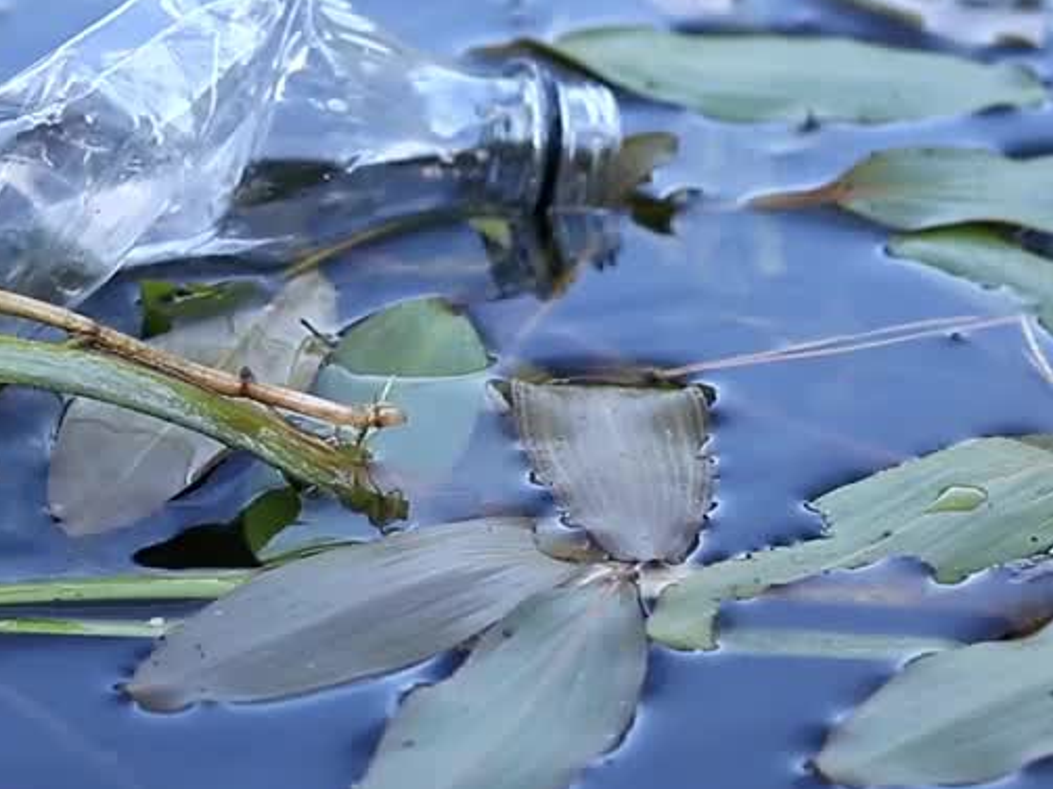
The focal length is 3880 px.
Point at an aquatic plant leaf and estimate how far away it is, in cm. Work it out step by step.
Location: (798, 76)
Edges: (541, 42), (1043, 97)
Span in the image = √((1043 − 541)² + (97 − 42)²) = 505 px
Real span ≈ 11.2 cm
Depth = focal length × real span ÷ span in the image = 3880 × 11.2 ÷ 505 = 86.1 cm
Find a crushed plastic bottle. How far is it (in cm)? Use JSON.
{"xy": [147, 181], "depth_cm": 79.7}
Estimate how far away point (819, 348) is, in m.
0.77
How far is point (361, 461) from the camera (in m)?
0.73
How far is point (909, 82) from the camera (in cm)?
85.5
